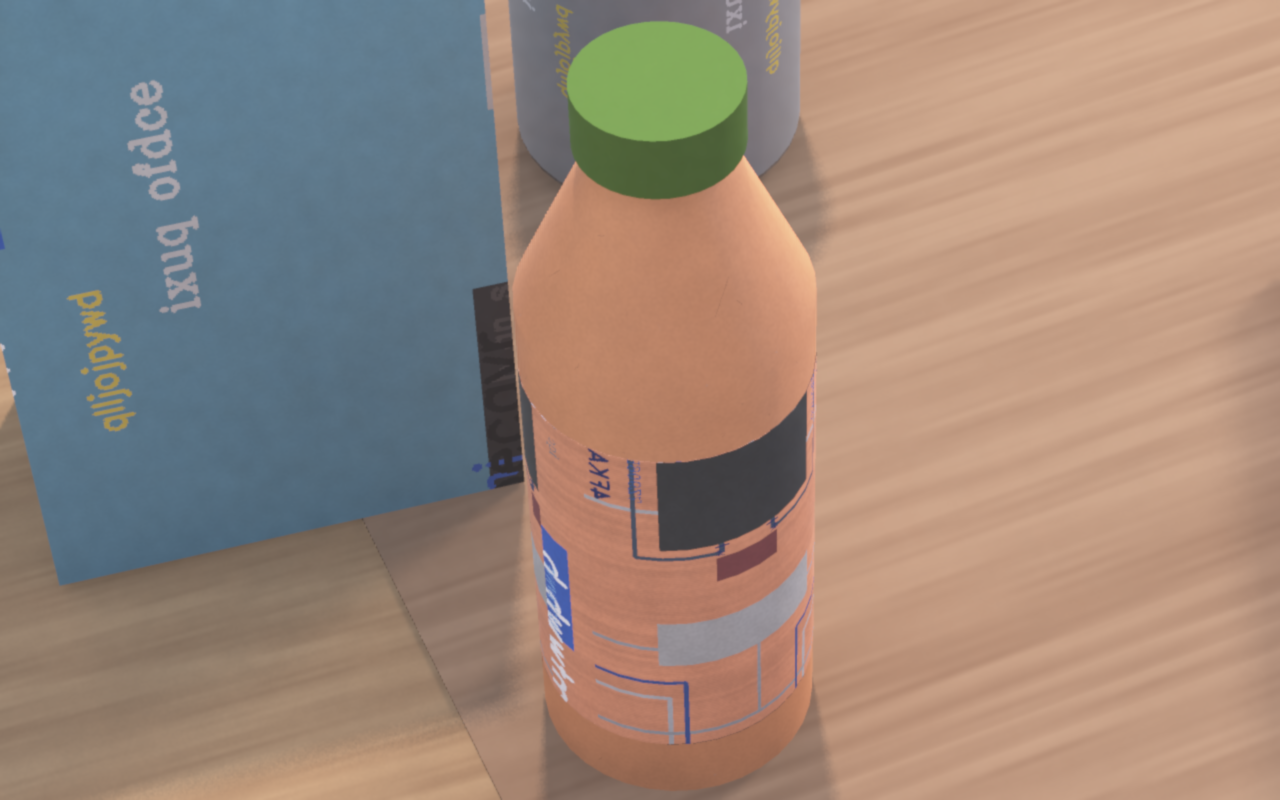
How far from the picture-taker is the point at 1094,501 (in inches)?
27.60

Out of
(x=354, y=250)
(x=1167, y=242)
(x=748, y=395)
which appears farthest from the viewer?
(x=1167, y=242)

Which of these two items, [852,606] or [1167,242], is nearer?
[852,606]

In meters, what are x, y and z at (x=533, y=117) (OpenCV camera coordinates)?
(-0.024, -0.064, 0.761)

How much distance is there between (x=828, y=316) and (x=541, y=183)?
0.258ft

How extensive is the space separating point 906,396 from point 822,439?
2.2 cm

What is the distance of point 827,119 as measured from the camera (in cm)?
78.5

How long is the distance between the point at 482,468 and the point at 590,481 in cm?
11.2

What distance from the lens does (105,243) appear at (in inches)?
24.77

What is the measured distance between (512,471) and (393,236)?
0.077m

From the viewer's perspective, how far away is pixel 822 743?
2.165 ft

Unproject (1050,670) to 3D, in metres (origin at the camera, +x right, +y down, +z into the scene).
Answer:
(0.082, 0.054, 0.671)

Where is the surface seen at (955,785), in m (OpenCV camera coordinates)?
(0.062, 0.075, 0.652)

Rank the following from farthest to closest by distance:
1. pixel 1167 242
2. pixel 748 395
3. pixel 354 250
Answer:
pixel 1167 242, pixel 354 250, pixel 748 395

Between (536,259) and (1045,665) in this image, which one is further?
(1045,665)

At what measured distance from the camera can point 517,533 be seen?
2.296 ft

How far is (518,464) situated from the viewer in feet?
2.310

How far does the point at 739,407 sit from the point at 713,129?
5.6 cm

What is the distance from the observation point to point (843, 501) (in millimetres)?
703

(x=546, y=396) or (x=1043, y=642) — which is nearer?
(x=546, y=396)

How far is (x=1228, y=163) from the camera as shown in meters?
0.770

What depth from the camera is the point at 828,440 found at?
2.346 ft

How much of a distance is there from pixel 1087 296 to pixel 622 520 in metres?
0.184
